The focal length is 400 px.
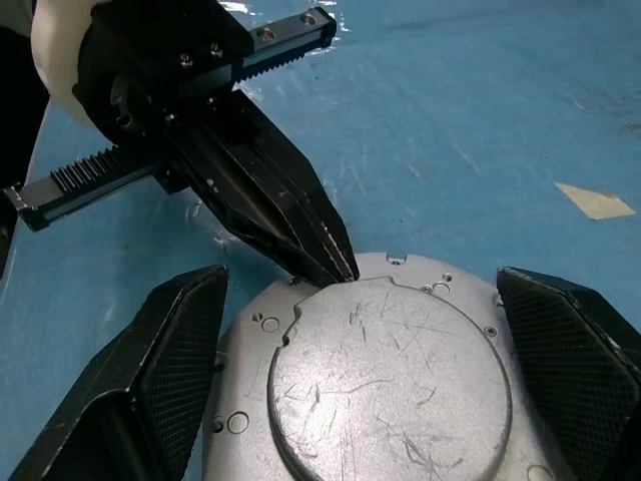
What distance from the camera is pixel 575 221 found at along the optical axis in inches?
7.98

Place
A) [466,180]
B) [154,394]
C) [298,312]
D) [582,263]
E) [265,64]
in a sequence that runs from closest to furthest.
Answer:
[154,394] → [298,312] → [265,64] → [582,263] → [466,180]

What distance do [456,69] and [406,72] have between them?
0.140 ft

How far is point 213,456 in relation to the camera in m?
0.08

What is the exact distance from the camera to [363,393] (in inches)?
3.40

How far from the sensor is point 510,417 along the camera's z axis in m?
0.08

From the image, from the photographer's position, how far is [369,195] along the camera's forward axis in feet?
0.71

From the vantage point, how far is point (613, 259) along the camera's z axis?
18.6 cm

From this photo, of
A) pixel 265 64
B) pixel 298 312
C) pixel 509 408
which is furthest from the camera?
pixel 265 64

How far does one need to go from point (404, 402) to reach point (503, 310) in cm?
3.6

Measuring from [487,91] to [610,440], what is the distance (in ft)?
0.94

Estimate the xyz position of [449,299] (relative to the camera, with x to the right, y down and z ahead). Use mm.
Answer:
(35, 15, 105)

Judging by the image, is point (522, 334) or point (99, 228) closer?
point (522, 334)

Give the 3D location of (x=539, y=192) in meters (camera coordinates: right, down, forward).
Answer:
(0.124, -0.027, 0.218)

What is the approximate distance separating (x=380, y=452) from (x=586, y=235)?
0.18 metres

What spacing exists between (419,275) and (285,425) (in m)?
0.06

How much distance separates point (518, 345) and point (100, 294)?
0.536 feet

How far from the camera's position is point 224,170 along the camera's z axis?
0.395ft

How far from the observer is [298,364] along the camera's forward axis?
93mm

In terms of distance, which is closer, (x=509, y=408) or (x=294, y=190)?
(x=509, y=408)

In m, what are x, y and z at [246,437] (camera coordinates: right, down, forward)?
(-0.013, 0.038, 0.077)

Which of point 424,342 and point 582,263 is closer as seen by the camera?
point 424,342

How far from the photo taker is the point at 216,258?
184mm
